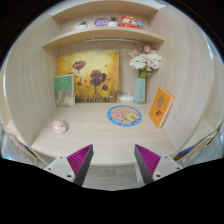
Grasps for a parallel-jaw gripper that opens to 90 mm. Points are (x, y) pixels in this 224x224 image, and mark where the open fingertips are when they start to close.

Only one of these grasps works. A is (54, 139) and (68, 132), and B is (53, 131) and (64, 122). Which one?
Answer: B

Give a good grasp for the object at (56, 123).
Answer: [[54, 132], [65, 123]]

